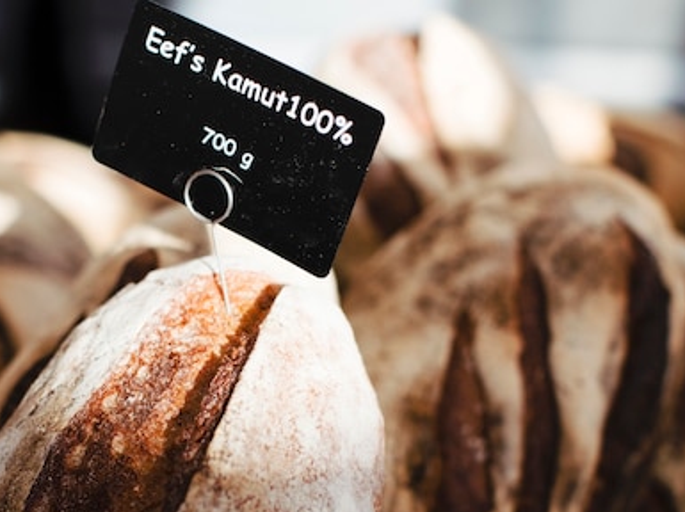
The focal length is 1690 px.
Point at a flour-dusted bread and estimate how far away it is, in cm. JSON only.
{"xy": [104, 285], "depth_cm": 57.1}
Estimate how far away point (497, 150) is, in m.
0.752
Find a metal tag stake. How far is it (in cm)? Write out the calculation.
Position in the image: (212, 221)
Endpoints: (203, 168), (226, 315)
Span in the image = sqrt((226 - 203)**2 + (315 - 168)**2) = 149 px
True span ~ 4.5 cm
Depth = focal length * true span / span in the image = 1690 * 4.5 / 149 = 51.0 cm
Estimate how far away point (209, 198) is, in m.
0.520
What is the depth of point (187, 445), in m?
0.473
